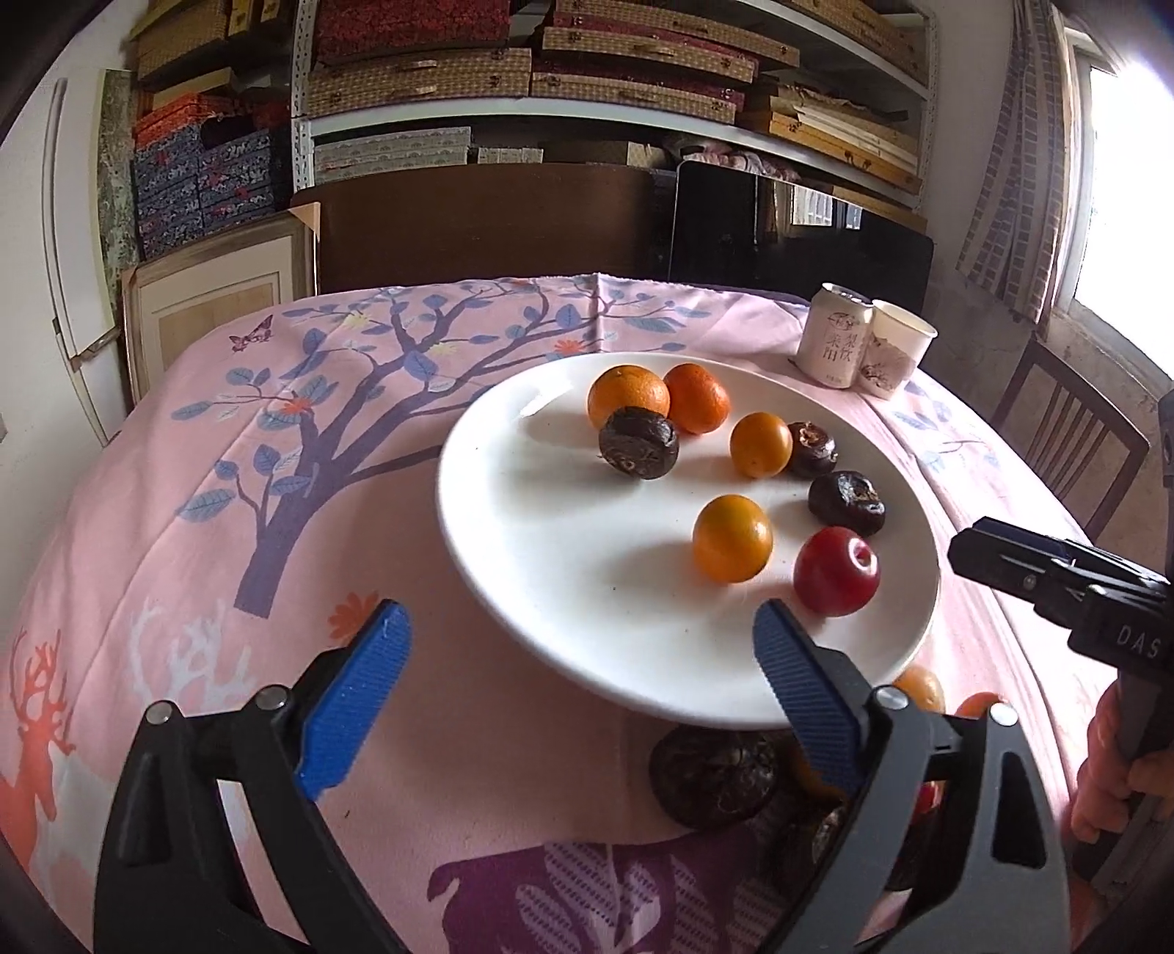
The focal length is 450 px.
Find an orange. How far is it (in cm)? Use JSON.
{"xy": [731, 531], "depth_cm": 17.3}
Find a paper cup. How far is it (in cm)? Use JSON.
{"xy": [899, 339], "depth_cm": 32.7}
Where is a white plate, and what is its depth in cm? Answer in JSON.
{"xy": [572, 551], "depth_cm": 19.9}
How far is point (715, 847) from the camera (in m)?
0.112
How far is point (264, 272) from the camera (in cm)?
79.0
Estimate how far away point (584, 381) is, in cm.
28.7
